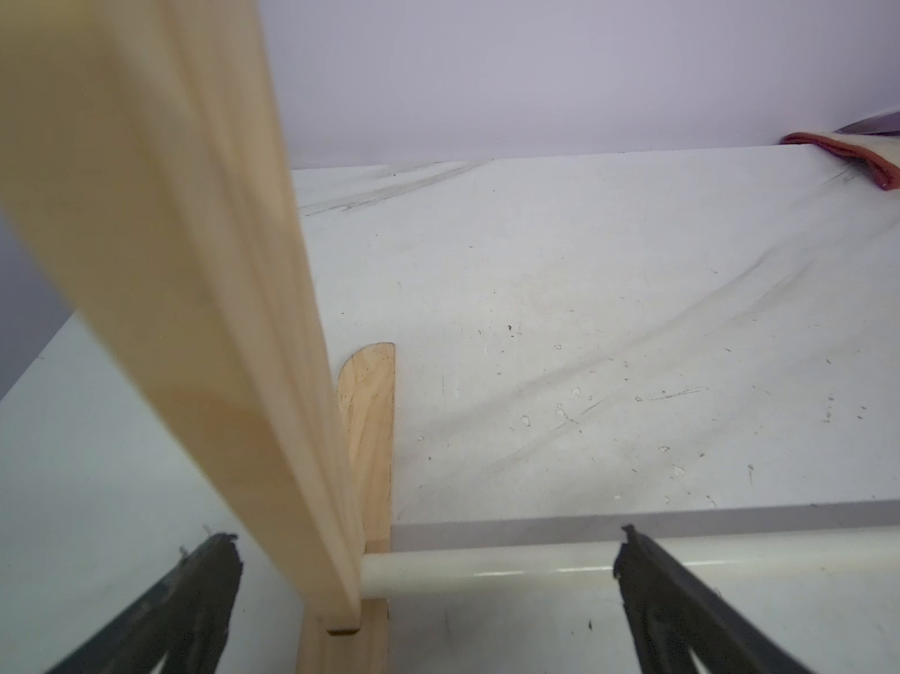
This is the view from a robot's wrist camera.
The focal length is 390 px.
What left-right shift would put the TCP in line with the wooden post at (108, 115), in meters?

0.025 metres left, more or less.

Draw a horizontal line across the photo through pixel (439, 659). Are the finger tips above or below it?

The finger tips appear above pixel (439, 659) in the photo.

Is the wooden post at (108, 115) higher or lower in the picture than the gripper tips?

In the picture, the wooden post at (108, 115) appears higher than the gripper tips.

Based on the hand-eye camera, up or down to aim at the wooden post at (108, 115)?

Go up.

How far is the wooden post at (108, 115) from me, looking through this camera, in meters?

Looks like 0.029 metres.

